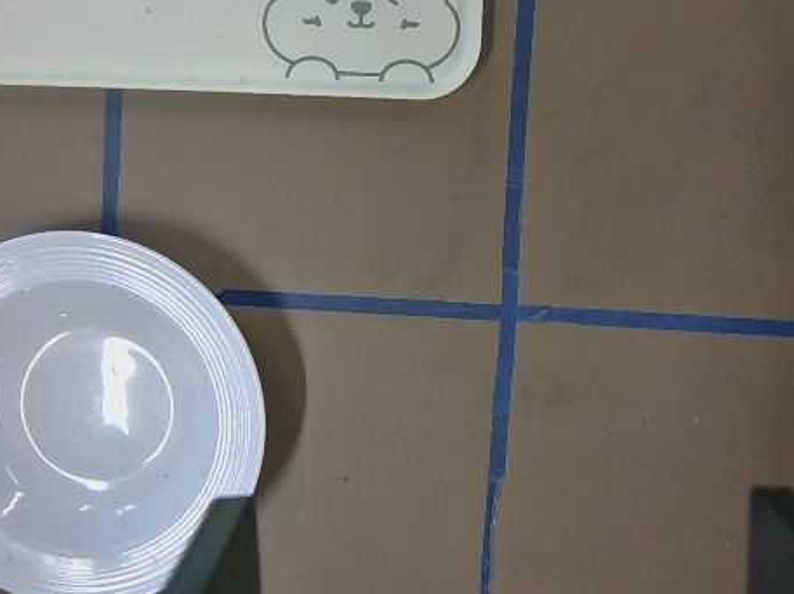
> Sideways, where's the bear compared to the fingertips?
60 mm left
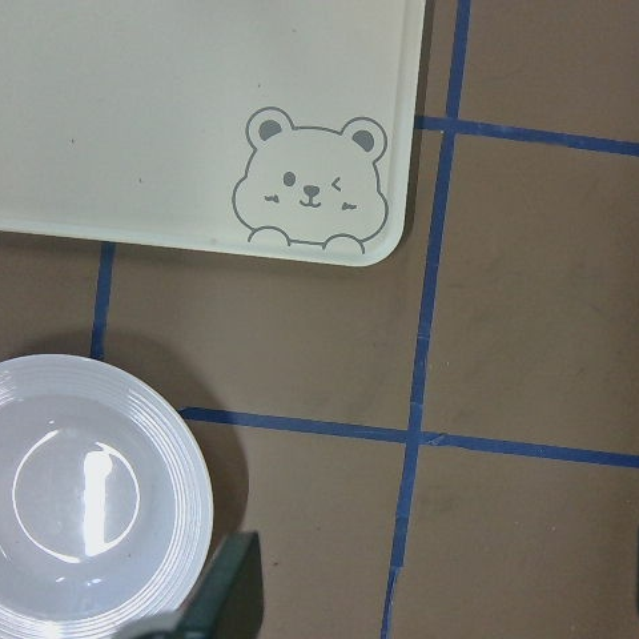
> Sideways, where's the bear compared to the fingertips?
81 mm left
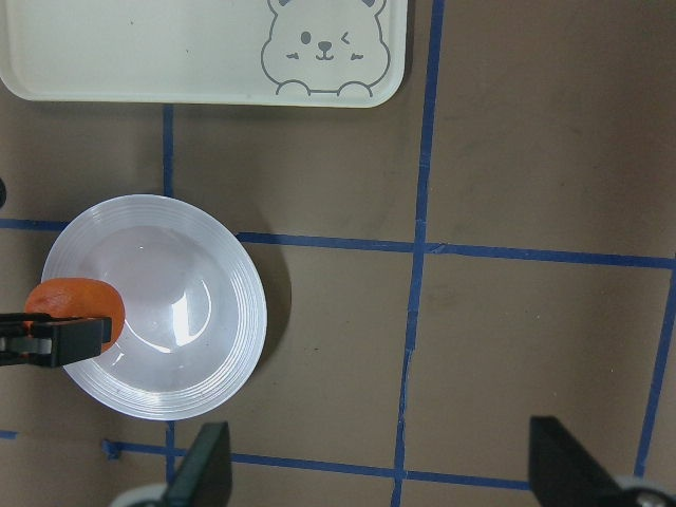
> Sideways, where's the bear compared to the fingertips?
27 mm left
